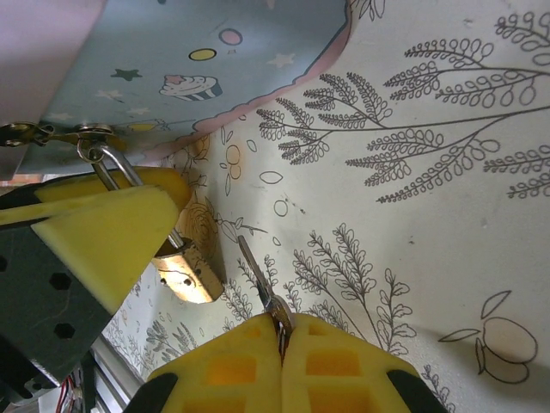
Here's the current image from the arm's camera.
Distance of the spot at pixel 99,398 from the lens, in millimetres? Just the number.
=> 312
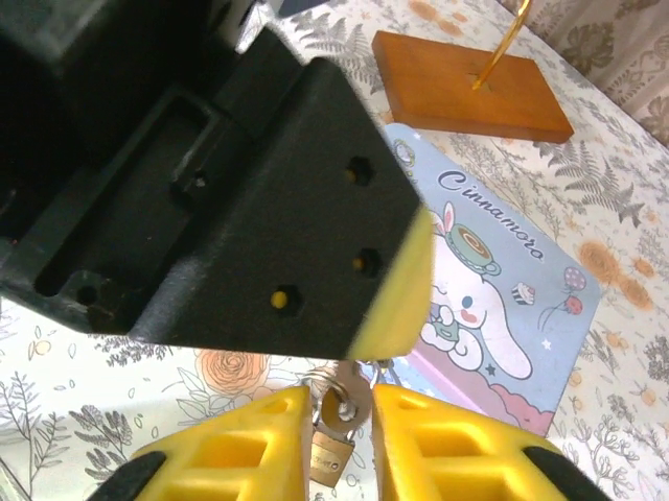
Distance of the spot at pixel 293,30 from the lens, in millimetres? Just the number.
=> 413
